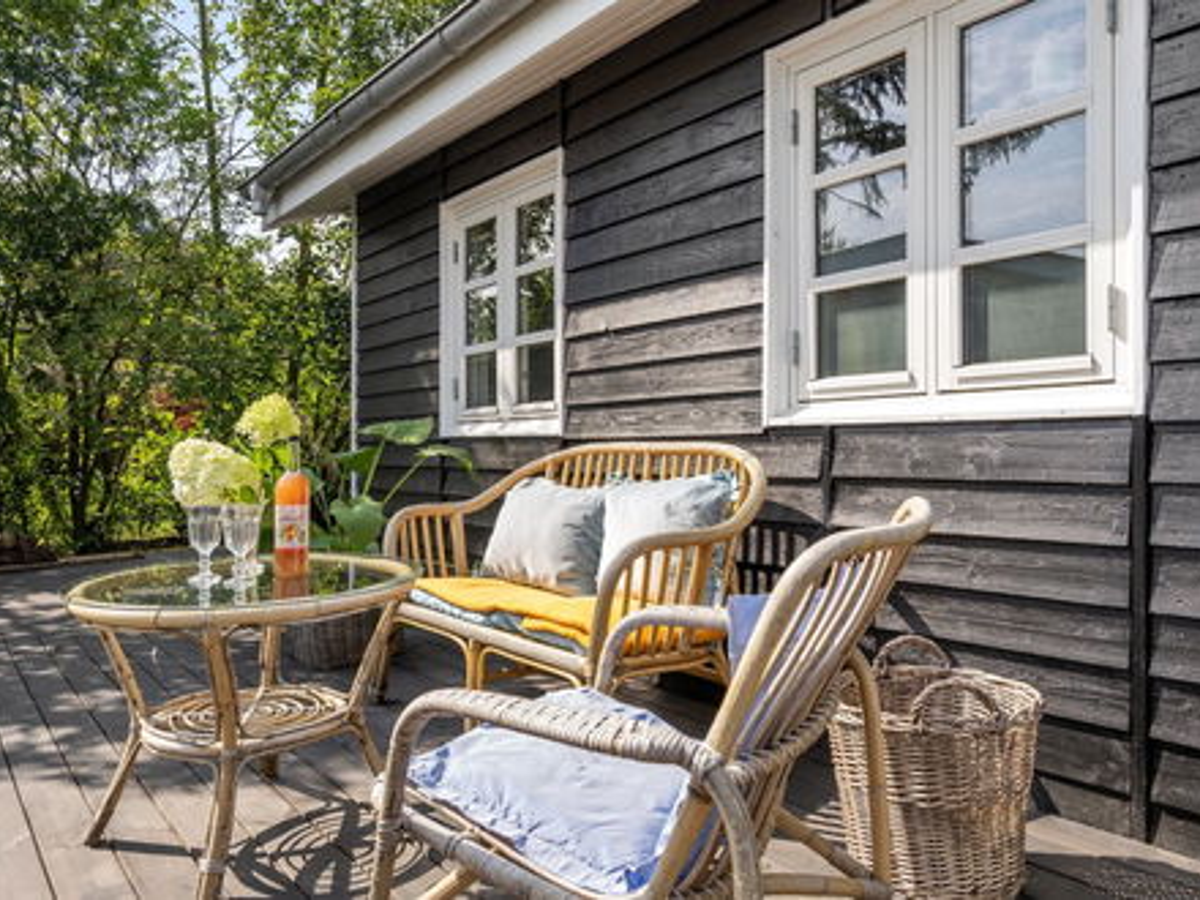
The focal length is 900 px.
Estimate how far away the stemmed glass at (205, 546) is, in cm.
206.1
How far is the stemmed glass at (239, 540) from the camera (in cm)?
210.5
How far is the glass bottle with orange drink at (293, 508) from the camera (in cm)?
219.5
